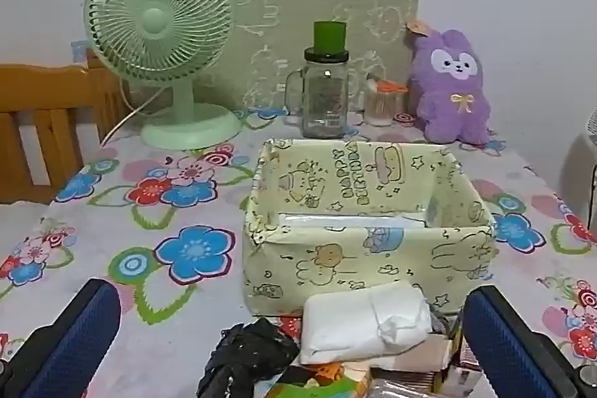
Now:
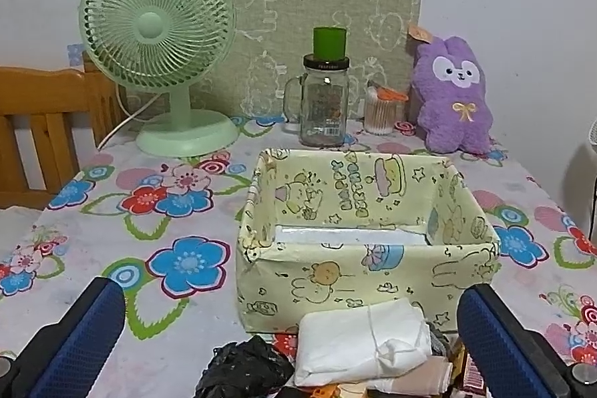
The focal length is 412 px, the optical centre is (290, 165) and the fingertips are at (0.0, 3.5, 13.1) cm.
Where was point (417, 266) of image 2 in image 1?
[416, 248]
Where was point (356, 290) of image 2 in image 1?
[359, 272]
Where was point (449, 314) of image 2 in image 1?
[448, 296]
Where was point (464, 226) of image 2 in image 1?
[461, 210]
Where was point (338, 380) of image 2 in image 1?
[342, 358]
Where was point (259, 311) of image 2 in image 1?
[265, 294]
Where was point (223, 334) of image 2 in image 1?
[230, 316]
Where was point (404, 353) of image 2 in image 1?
[405, 330]
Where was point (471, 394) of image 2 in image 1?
[468, 370]
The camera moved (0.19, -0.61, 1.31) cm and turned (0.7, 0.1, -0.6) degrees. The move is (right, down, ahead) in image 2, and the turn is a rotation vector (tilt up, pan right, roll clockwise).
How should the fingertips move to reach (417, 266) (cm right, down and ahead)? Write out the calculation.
Match in image 1: (416, 248)
Lens distortion: too large to triangulate
Depth ~ 28.3 cm
Right of the camera ~ 9.2 cm
Down from the camera ~ 7.4 cm
From the fingertips = (right, down, depth) - fingertips = (9.2, 7.4, 28.3) - (0.0, 3.5, 13.1) = (9.2, 3.9, 15.2) cm
Is that point where the fingertips would close? no
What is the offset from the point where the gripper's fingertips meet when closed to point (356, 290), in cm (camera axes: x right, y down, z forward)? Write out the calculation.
Match in image 1: (359, 272)
Lens distortion: too large to triangulate
Depth ~ 29.3 cm
Right of the camera ~ 4.9 cm
Down from the camera ~ 9.3 cm
From the fingertips = (right, down, depth) - fingertips = (4.9, 9.3, 29.3) - (0.0, 3.5, 13.1) = (4.9, 5.8, 16.2) cm
Is that point where the fingertips would close? no
